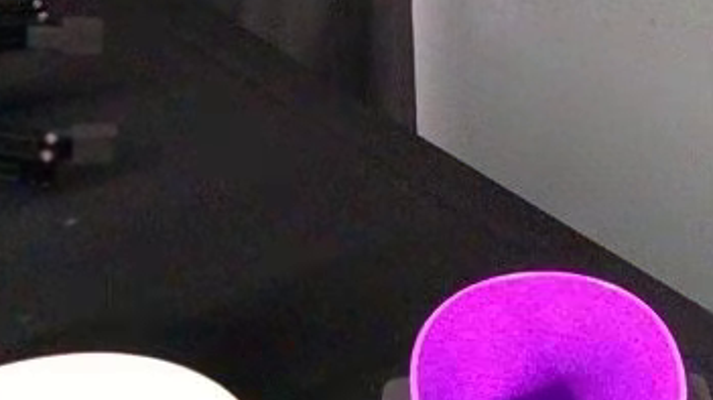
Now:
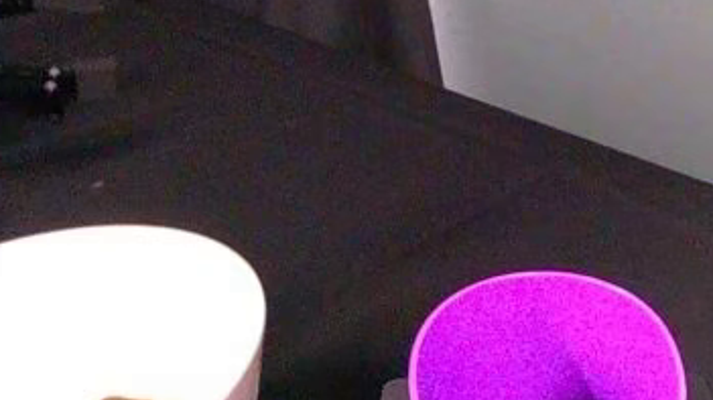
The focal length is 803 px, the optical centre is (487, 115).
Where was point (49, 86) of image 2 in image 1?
[46, 155]
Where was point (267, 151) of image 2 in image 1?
[248, 200]
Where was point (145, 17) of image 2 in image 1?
[121, 4]
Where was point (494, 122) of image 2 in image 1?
[478, 196]
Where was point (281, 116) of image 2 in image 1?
[263, 157]
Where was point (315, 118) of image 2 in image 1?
[298, 165]
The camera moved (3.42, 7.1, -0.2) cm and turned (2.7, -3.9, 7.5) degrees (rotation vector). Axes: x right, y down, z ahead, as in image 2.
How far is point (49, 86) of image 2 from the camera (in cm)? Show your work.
In image 1: (46, 155)
Lens distortion: small
Corrected for the turn = (46, 155) rotated by (-2.7, 3.9, -7.5) degrees = (124, 243)
Disparity in y = 243 − 86 = 157 px
Pixels from centre = 243 − 115 = 128 px
Depth = (focal length × move down − pixels from centre × move ahead) ÷ disparity = (803 × 7.1 − 128 × (-0.2)) ÷ 157 = (5701.3 − (-25.6)) ÷ 157 = 5726.9 ÷ 157 = 36.5 cm
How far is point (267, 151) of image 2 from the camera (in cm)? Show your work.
In image 1: (248, 200)
Lens distortion: small
Corrected for the turn = (248, 200) rotated by (-2.7, 3.9, -7.5) degrees = (320, 263)
Disparity in y = 263 − 151 = 112 px
Pixels from centre = 263 − 115 = 148 px
Depth = (focal length × move down − pixels from centre × move ahead) ÷ disparity = (803 × 7.1 − 148 × (-0.2)) ÷ 112 = (5701.3 − (-29.6)) ÷ 112 = 5730.9 ÷ 112 = 51.2 cm
